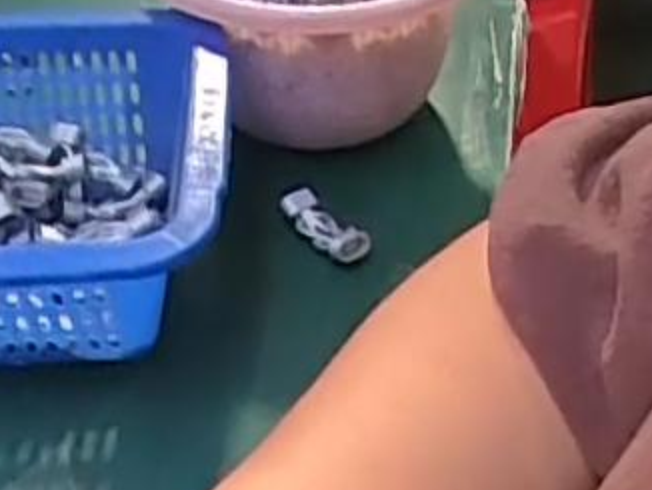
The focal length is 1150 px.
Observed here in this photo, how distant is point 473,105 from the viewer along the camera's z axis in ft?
1.794

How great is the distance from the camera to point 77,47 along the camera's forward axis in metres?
0.448

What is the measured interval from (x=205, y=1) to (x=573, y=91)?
890mm

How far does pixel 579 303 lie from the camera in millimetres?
305

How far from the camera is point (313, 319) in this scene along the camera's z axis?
1.422 feet

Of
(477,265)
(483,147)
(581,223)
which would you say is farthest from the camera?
(483,147)

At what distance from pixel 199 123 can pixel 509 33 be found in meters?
0.263

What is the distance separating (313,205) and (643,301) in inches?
8.46

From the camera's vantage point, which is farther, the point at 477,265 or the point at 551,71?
the point at 551,71

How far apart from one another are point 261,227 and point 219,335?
5.3 cm

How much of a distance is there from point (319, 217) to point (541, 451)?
0.195m

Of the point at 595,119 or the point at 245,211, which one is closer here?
the point at 595,119

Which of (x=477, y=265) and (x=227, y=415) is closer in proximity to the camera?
(x=477, y=265)

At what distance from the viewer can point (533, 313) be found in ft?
1.017

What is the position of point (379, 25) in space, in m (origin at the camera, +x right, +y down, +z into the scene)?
(0.021, -0.086, 0.446)

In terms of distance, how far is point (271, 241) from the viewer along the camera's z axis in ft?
1.530

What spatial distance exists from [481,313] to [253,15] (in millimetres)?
164

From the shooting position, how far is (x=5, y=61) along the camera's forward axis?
451 millimetres

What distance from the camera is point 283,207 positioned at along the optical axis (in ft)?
1.545

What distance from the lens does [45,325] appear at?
15.19 inches

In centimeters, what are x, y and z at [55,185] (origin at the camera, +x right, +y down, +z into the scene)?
(-10.1, -2.3, 43.5)

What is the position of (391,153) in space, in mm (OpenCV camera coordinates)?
(29, -41, 506)

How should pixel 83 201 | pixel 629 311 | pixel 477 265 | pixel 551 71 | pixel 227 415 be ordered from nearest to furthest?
pixel 629 311 < pixel 477 265 < pixel 227 415 < pixel 83 201 < pixel 551 71
